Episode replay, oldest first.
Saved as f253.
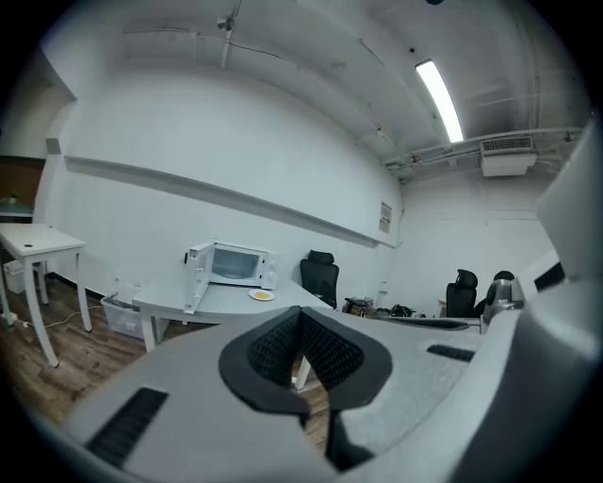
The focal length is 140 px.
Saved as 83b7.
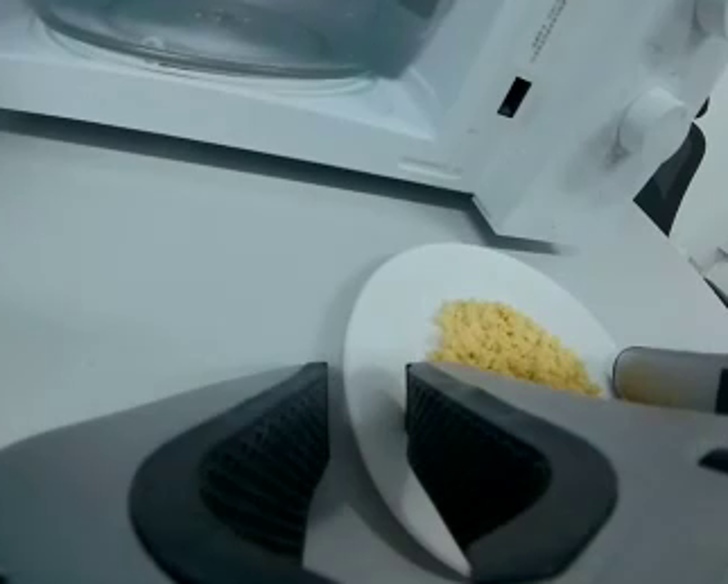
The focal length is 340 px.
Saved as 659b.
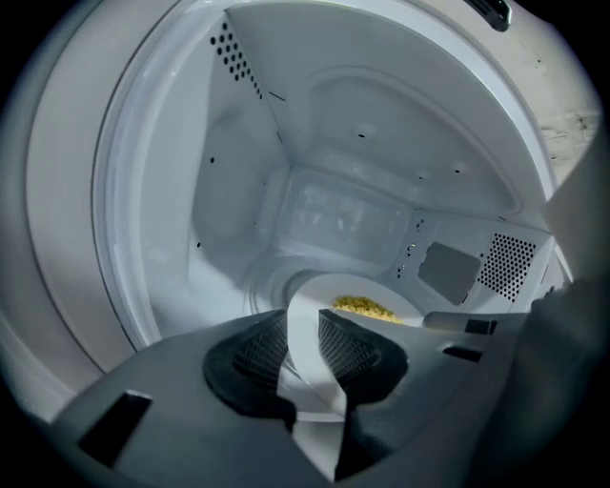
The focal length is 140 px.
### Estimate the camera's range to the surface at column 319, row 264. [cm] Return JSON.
{"estimate_cm": 28}

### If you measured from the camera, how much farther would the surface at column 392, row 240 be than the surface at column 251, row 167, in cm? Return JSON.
{"estimate_cm": 15}

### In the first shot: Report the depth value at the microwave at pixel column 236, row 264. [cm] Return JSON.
{"estimate_cm": 105}

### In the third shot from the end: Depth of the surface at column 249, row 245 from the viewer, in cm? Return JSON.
{"estimate_cm": 149}

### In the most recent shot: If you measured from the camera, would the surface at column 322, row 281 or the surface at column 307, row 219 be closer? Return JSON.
{"estimate": "surface at column 322, row 281"}

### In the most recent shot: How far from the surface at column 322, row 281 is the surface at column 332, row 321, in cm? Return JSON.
{"estimate_cm": 6}

